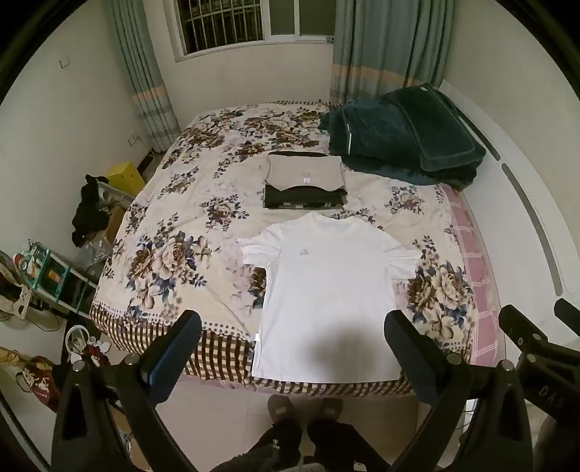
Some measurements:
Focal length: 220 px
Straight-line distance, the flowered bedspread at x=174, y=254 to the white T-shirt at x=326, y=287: 24.1 inches.
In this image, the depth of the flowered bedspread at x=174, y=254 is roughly 32.4 inches.
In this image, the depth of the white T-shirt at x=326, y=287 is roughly 29.1 inches.
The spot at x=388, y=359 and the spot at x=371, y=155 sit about 34.9 inches from each other.
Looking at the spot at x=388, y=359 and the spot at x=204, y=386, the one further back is the spot at x=204, y=386.
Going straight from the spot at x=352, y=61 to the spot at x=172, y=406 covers 101.7 inches.
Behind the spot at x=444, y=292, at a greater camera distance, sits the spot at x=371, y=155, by 10.5 inches.
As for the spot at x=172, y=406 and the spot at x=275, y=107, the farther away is the spot at x=275, y=107.
